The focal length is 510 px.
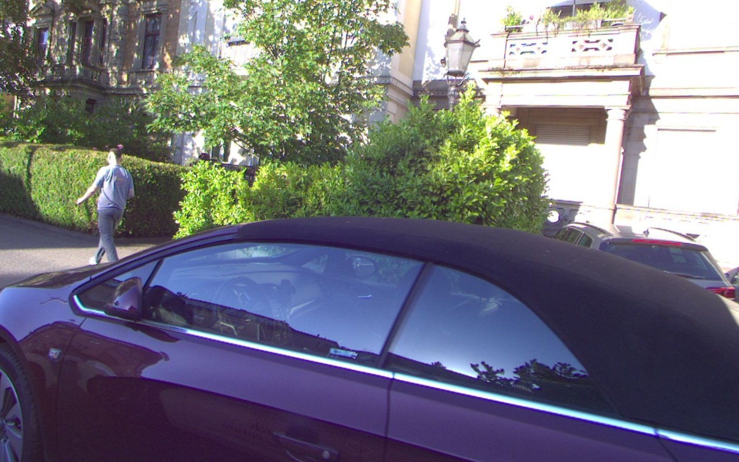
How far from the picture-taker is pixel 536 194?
8316 mm

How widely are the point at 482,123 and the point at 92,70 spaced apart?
794 inches

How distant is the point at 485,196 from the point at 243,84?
6.10m

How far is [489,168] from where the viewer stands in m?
6.77

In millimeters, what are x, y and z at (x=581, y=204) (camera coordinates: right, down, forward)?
(4607, -572, 11334)

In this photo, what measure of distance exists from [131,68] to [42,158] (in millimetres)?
12462

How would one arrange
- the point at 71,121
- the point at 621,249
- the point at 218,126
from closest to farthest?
the point at 621,249 → the point at 218,126 → the point at 71,121

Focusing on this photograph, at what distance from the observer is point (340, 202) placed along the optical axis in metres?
7.10

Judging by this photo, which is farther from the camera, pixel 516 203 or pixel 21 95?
pixel 21 95

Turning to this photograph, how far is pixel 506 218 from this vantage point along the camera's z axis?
7.43 m

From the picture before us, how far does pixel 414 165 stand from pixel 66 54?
76.6ft

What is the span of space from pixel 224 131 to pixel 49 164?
4648 mm

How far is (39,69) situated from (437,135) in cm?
2282

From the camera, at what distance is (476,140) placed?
22.7 ft

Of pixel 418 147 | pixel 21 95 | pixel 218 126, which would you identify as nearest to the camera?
pixel 418 147

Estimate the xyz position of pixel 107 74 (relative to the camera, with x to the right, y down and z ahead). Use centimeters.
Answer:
(-1155, -665, 2163)

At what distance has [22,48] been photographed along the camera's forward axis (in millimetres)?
18619

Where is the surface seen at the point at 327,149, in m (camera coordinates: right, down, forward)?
(-0.85, -1.60, 10.23)

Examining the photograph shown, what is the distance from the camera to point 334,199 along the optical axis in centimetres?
708

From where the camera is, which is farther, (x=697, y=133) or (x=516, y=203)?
(x=697, y=133)

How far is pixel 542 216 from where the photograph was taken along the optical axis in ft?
29.0

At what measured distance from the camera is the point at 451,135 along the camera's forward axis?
23.6 feet

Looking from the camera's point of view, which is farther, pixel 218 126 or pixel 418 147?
pixel 218 126
